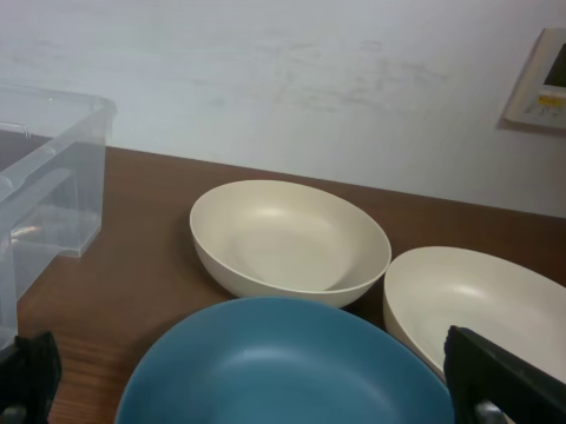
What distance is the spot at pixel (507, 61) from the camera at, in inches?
21.6 in from the camera.
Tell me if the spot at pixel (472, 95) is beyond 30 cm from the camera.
Yes.
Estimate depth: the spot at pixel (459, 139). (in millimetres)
Close to 599 mm.
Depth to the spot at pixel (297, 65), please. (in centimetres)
I'd estimate 54.4 cm.
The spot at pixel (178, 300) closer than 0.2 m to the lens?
No.
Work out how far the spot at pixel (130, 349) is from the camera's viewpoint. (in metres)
It's 0.282 m away.
